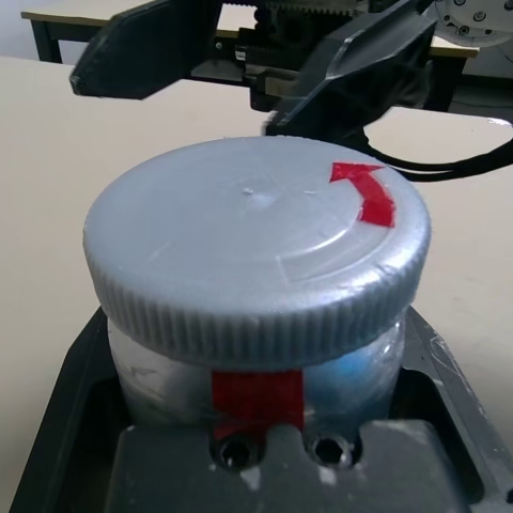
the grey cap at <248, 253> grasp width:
54 mm
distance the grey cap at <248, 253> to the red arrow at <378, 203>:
26 mm
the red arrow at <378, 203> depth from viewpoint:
72 mm
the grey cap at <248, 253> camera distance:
64 mm
